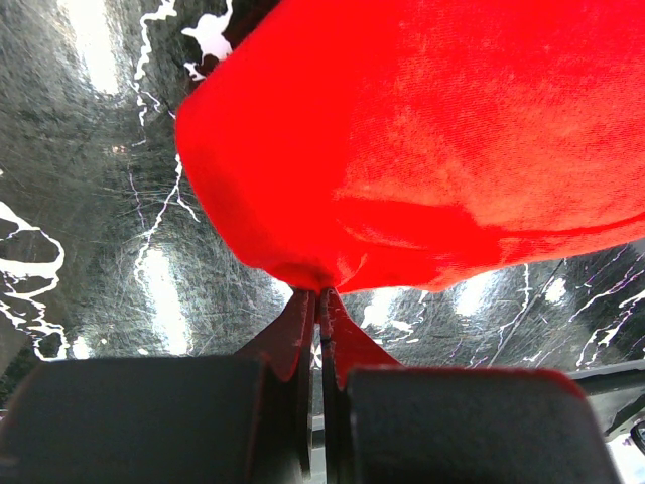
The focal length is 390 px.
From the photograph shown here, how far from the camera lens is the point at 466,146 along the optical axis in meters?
0.11

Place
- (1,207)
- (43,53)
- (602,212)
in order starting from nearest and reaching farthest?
(43,53) < (1,207) < (602,212)

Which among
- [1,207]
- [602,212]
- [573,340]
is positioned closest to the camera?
[1,207]

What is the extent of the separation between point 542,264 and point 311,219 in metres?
0.12

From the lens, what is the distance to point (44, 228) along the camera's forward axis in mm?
110

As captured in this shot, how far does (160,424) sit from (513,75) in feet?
0.37

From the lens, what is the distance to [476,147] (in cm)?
11.5

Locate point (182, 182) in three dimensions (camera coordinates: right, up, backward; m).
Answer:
(-0.040, 0.018, -0.110)

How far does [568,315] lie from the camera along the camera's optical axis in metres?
0.21

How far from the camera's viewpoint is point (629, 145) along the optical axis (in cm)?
12.1

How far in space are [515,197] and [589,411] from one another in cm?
11.1

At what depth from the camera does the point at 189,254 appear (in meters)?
0.13

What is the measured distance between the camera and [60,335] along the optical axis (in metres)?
0.14

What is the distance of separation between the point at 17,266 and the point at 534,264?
0.19m

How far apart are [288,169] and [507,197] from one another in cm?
7.4

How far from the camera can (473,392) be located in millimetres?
33

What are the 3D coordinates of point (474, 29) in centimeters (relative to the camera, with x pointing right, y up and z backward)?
(3.6, 5.1, -9.3)

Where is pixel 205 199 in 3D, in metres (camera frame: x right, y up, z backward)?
(-0.033, 0.013, -0.108)

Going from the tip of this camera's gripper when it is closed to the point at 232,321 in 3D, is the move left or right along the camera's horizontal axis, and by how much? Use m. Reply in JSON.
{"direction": "left", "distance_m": 0.034}

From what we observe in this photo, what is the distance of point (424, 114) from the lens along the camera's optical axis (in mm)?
105

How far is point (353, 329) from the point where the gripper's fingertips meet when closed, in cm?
4.9

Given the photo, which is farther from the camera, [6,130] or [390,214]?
[390,214]

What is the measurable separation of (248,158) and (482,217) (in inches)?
3.22

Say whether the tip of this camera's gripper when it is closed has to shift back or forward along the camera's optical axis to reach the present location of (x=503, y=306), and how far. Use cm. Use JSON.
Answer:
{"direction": "forward", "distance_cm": 4.0}

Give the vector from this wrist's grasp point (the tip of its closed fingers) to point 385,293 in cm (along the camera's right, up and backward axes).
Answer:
(2.7, -0.1, -1.3)

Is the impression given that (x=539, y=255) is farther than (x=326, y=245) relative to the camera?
Yes
